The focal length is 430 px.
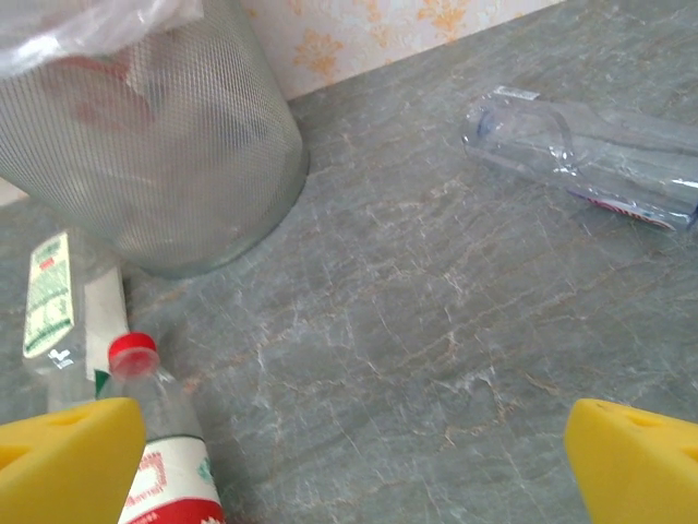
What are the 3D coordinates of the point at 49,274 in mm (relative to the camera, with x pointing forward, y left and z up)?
(347, 250, -13)

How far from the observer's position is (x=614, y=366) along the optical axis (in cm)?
22.5

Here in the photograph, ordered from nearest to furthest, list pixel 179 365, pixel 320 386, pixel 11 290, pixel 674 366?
pixel 674 366 < pixel 320 386 < pixel 179 365 < pixel 11 290

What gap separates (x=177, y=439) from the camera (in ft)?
0.789

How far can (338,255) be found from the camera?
1.105 feet

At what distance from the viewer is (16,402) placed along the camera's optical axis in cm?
37.1

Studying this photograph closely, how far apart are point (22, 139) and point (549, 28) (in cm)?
44.5

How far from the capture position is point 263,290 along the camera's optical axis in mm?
344

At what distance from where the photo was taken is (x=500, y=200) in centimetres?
31.3

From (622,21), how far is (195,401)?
1.576ft

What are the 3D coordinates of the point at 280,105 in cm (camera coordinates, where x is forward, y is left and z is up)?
(36.5, 6.2, 13.1)

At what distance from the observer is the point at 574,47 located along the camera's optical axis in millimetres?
382

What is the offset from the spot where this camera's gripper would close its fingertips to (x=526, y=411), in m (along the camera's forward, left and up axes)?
(0.134, -0.092, -0.047)

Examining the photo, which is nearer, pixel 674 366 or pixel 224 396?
pixel 674 366

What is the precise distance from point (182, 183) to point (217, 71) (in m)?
0.082

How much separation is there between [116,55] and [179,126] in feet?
0.181

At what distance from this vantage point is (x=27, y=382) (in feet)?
1.250

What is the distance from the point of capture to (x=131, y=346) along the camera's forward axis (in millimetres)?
299

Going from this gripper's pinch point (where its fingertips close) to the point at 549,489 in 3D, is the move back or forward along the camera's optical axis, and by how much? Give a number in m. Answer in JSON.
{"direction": "forward", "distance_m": 0.111}

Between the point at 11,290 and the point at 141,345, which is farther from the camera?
the point at 11,290

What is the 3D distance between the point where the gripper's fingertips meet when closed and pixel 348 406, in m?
0.179

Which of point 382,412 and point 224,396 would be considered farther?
point 224,396

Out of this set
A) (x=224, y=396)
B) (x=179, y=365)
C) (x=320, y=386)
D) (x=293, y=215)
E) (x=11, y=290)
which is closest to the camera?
(x=320, y=386)

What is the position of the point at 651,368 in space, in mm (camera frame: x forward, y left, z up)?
(218, -154, -57)

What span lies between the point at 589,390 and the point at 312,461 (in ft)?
0.524

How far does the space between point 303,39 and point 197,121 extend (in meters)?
0.228

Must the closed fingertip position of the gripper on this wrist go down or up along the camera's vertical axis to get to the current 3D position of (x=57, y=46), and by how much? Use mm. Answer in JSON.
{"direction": "up", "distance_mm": 137}
